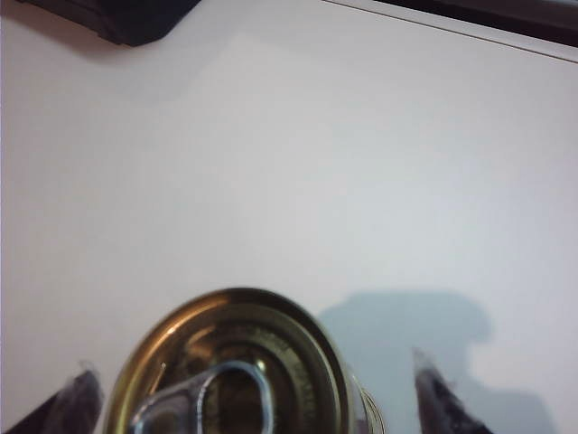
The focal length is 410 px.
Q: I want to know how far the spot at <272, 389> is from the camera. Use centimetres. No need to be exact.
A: 9
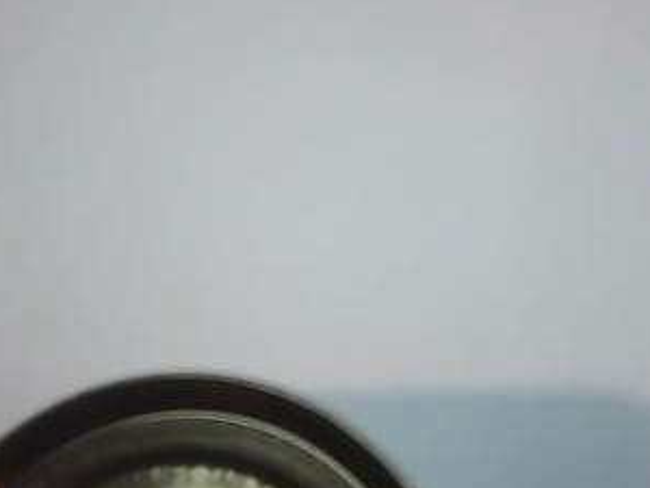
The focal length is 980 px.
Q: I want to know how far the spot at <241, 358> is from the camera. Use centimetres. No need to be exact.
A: 14
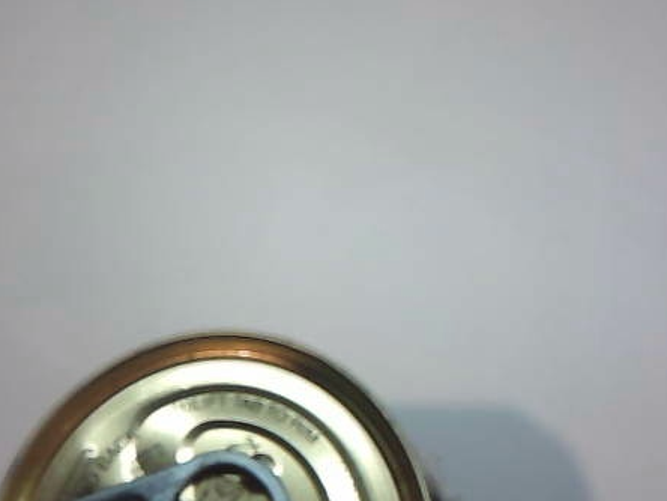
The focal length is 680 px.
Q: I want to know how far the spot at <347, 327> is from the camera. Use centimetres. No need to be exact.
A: 21
